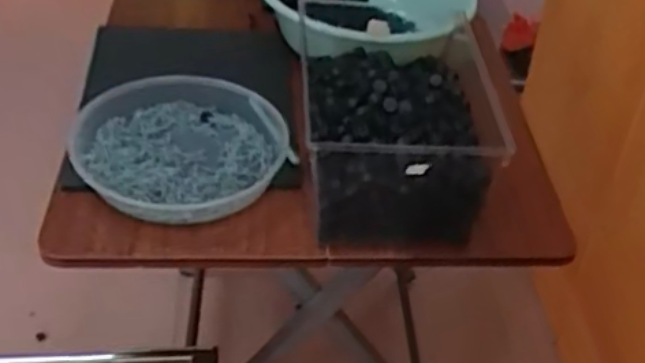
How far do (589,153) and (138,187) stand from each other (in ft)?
2.470

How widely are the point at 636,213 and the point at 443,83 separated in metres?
0.551

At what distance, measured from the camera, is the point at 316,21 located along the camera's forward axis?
101.5 cm

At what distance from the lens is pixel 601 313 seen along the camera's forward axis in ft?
4.694

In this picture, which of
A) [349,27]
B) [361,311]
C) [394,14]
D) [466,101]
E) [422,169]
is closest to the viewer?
[422,169]

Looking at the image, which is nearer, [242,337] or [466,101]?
[466,101]

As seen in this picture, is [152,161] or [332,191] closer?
[332,191]

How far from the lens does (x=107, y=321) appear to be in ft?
5.660

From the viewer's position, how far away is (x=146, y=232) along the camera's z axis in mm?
852

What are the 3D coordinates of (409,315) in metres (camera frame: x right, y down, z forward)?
(0.180, 0.280, 1.579)

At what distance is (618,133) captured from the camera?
47.44 inches

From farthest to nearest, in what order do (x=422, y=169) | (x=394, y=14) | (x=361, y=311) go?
1. (x=361, y=311)
2. (x=394, y=14)
3. (x=422, y=169)

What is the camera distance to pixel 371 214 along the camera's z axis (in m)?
0.813

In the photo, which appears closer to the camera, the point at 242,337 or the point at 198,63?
the point at 198,63

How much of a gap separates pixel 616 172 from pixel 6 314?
1.362 metres

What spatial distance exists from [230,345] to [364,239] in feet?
2.777

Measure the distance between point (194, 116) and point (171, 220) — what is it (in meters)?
0.196

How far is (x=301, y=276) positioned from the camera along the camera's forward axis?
3.252 ft

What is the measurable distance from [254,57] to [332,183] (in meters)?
0.546

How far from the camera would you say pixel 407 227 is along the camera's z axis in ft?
2.761

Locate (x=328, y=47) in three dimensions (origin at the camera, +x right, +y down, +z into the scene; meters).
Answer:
(0.010, -0.181, 1.057)

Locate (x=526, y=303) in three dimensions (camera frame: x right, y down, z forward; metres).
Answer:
(0.401, 0.240, 1.467)

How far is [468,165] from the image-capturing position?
781 millimetres
